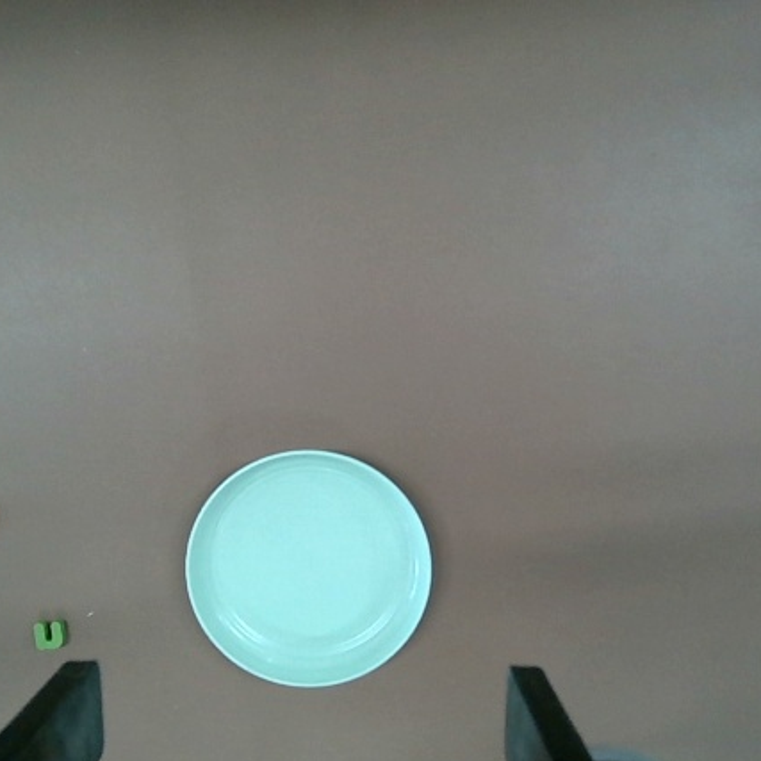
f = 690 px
the green plate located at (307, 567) left/right from fingers:
left: 2.5 centimeters
